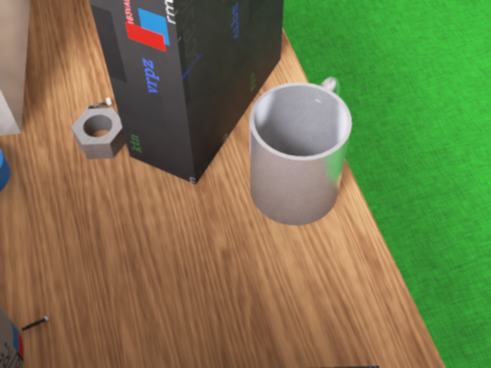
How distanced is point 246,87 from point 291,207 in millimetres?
124

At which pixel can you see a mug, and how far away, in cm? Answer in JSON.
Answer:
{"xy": [298, 133], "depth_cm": 50.9}

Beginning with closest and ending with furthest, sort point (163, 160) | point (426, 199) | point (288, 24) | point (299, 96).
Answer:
point (299, 96) < point (163, 160) < point (426, 199) < point (288, 24)

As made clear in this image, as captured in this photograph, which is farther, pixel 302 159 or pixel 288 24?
pixel 288 24

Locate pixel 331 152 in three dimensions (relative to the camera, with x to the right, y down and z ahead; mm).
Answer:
(58, -21, 428)

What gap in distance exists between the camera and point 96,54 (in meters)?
0.604

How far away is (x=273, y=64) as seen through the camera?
58.2cm

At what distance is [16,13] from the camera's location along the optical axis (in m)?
0.587

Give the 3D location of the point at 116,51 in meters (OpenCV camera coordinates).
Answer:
(-0.087, -0.089, 0.428)

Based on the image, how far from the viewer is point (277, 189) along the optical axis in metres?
0.460

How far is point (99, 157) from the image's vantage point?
531mm

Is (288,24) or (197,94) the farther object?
(288,24)

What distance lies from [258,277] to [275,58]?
0.217 meters

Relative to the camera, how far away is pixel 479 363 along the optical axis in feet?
4.213

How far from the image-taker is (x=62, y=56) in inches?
23.75

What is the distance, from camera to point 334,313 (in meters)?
0.453

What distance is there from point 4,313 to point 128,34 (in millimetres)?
197

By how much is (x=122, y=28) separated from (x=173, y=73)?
0.043m
